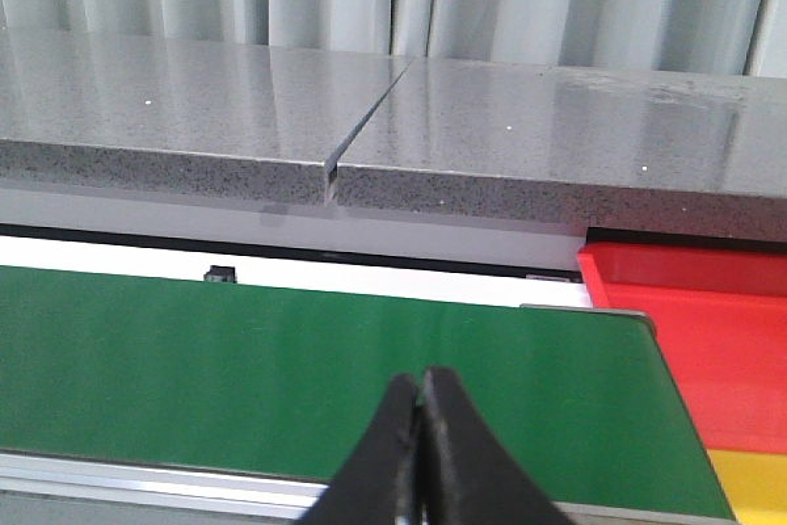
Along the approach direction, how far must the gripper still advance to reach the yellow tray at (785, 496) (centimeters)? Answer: Something like 17.6 centimeters.
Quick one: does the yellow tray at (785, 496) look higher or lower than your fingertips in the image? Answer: The yellow tray at (785, 496) is lower in the image.
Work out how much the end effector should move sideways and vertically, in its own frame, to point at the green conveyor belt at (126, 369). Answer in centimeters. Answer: Move the gripper 14.5 centimeters left and 9.6 centimeters down.
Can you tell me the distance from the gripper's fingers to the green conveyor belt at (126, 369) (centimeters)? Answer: About 24.7 centimeters straight-line.
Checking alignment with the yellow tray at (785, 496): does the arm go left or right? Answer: From what I can see, right.
